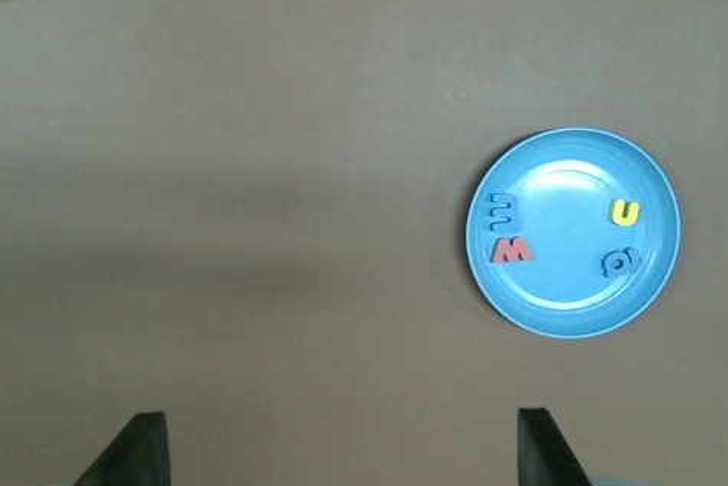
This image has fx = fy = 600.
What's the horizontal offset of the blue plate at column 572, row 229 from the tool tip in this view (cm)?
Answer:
19.3 centimetres to the right
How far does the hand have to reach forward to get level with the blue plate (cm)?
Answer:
39.7 centimetres
